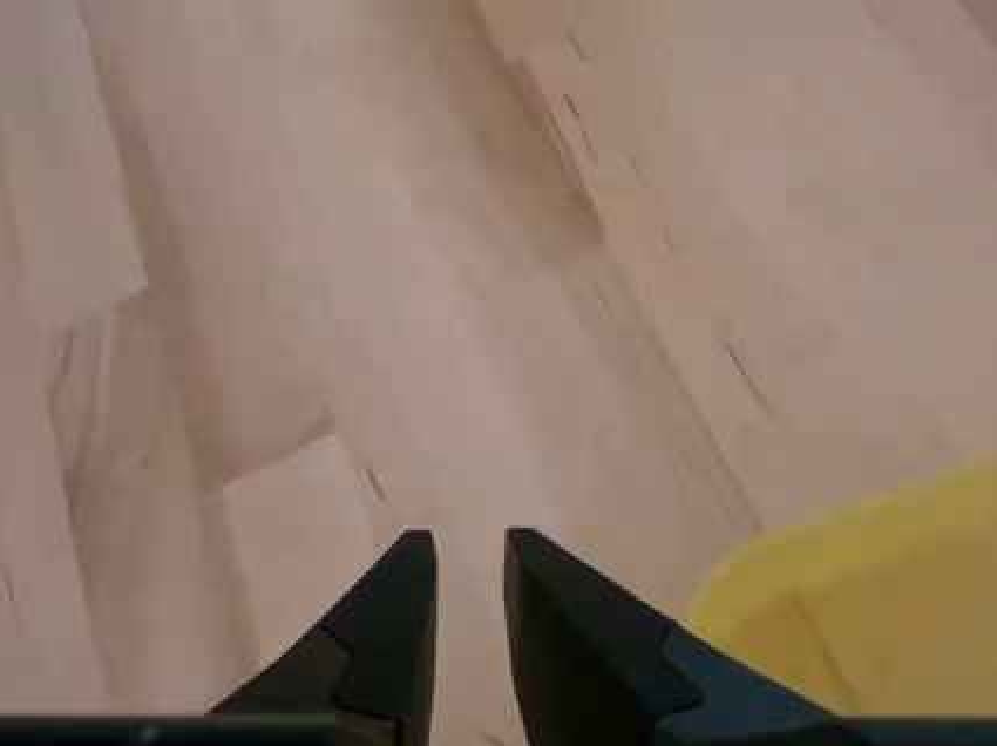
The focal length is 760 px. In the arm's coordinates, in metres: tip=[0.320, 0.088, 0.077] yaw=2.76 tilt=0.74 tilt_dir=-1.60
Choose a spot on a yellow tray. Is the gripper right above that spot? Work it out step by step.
Yellow tray: pixel (960, 601)
Going straight down, the gripper lands at: (553, 609)
Gap right in the image ≈ 0.090 m
Gap up in the image ≈ -0.001 m
Image right, in the arm's axes = (cos(yaw), sin(yaw)) = (cos(2.76), sin(2.76)) = (-0.928, 0.372)
Image up, in the arm's axes = (-sin(yaw), cos(yaw)) = (-0.372, -0.928)
Move = gap right · image right + gap up · image up = 0.090 · (-0.928, 0.372) + (-0.001) · (-0.372, -0.928) = (-0.083, 0.034) m
Target = tip + move = (0.320, 0.088) + (-0.083, 0.034) = (0.237, 0.122) m
Distance to move = √((-0.083)² + 0.034²) = 0.090 m
Lined up (within 0.02 m)? 0.090 ≥ 0.02, so no
